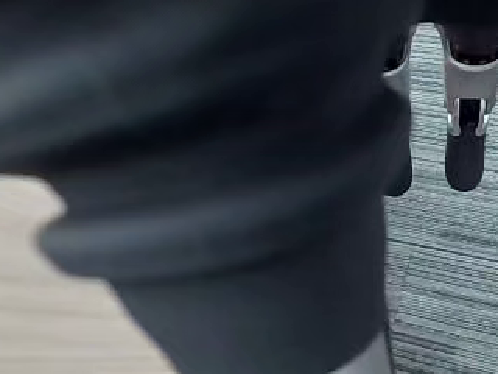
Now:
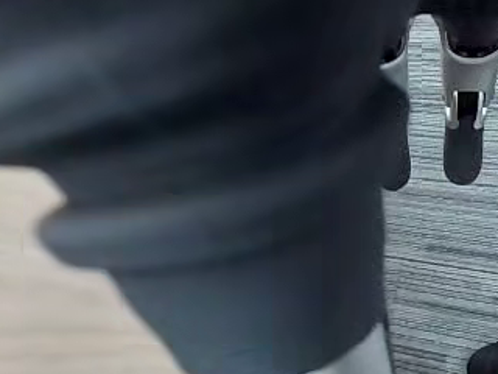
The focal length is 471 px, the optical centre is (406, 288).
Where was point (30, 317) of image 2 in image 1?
[20, 257]
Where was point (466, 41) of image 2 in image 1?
on the gripper
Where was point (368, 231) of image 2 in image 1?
on the gripper
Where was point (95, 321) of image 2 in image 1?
hidden
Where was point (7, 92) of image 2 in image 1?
on the gripper
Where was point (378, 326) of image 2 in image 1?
on the gripper
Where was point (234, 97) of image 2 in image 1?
on the gripper
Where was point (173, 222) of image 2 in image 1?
on the gripper
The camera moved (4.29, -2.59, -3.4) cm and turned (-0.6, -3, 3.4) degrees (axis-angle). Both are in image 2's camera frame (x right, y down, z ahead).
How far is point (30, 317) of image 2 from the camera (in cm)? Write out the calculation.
Match in image 1: (20, 257)
Lens distortion: small
With the camera's turn undone = (20, 257) rotated by (0.6, 3, -3.4) degrees = (58, 275)
Shift in y = 275 − 317 = -42 px
Pixels from centre = 275 − 288 = -13 px
Depth = (focal length × move down − pixels from centre × move ahead) / shift = (471 × (-2.59) − (-13) × (-3.4)) / (-42) = (-1219.89 − 44.2) / (-42) = -1264.09 / (-42) = 30.1 cm
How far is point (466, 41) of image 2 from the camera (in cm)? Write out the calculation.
Match in image 1: it moves with the camera, so can't triangulate
Estimated depth ≈ 12.4 cm
